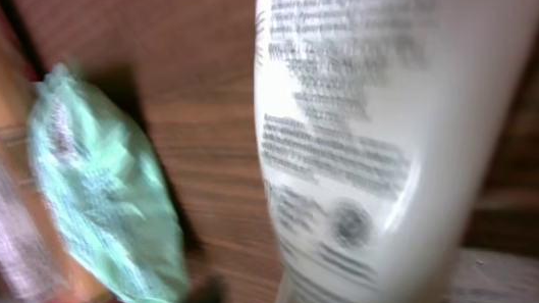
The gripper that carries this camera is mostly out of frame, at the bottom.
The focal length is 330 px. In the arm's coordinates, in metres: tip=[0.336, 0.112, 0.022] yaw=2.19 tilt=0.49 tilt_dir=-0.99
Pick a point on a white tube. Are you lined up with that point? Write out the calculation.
White tube: at (390, 64)
Going straight down, the gripper lands at: (351, 236)
Gap right in the image ≈ 0.015 m
Gap up in the image ≈ 0.063 m
Image right, in the arm's axes = (cos(yaw), sin(yaw)) = (cos(2.19), sin(2.19)) = (-0.580, 0.814)
Image up, in the arm's axes = (-sin(yaw), cos(yaw)) = (-0.814, -0.580)
Move = gap right × image right + gap up × image up = 0.015 × (-0.580, 0.814) + 0.063 × (-0.814, -0.580) = (-0.060, -0.024) m
Goal = tip + move = (0.336, 0.112) + (-0.060, -0.024) = (0.276, 0.088) m
Distance to move = √((-0.060)² + (-0.024)²) = 0.065 m
Lined up (within 0.02 m)? 0.065 ≥ 0.02, so no
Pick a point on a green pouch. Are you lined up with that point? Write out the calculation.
Green pouch: at (92, 153)
Going straight down, the gripper lands at: (351, 236)
Gap right in the image ≈ -0.116 m
Gap up in the image ≈ 0.019 m
Image right, in the arm's axes = (cos(yaw), sin(yaw)) = (cos(2.19), sin(2.19)) = (-0.580, 0.814)
Image up, in the arm's axes = (-sin(yaw), cos(yaw)) = (-0.814, -0.580)
Move = gap right × image right + gap up × image up = -0.116 × (-0.580, 0.814) + 0.019 × (-0.814, -0.580) = (0.052, -0.105) m
Goal = tip + move = (0.336, 0.112) + (0.052, -0.105) = (0.388, 0.007) m
Distance to move = √(0.052² + (-0.105)²) = 0.117 m
Lined up (within 0.02 m)? 0.117 ≥ 0.02, so no
